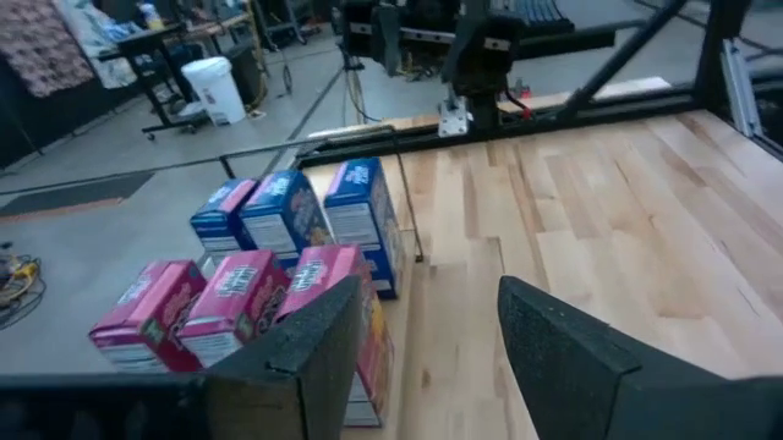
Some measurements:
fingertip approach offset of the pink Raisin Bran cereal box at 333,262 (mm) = 141
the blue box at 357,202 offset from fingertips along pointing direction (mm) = 217
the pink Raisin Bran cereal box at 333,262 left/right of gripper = left
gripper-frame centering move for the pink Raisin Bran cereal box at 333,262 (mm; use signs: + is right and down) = (-51, 58)
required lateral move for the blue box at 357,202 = left
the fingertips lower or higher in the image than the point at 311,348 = higher
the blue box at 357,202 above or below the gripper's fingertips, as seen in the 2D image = above
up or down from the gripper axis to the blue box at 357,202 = down
